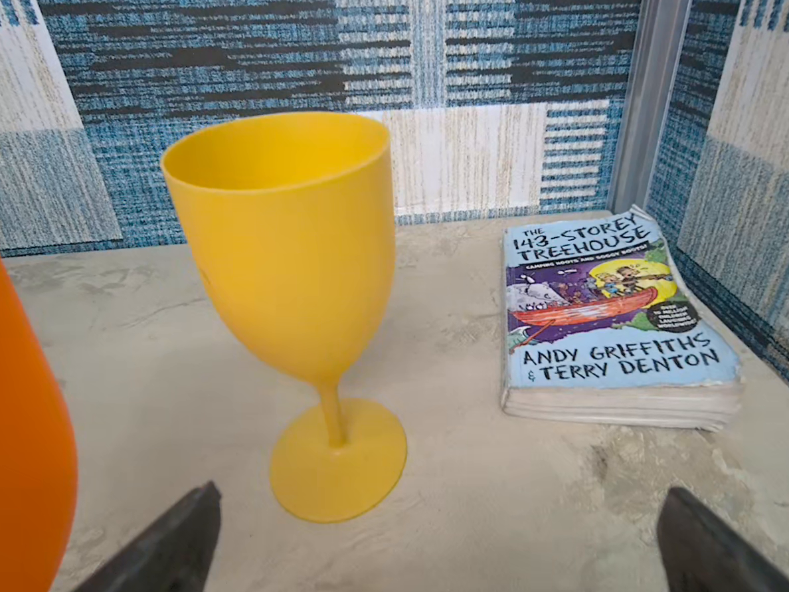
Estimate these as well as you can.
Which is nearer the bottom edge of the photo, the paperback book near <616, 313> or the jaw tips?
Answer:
the jaw tips
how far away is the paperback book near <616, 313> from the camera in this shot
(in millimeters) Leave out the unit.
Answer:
304
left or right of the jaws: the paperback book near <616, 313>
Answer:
right
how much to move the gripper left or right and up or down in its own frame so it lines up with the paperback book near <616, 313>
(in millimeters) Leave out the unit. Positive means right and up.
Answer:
[119, -75]
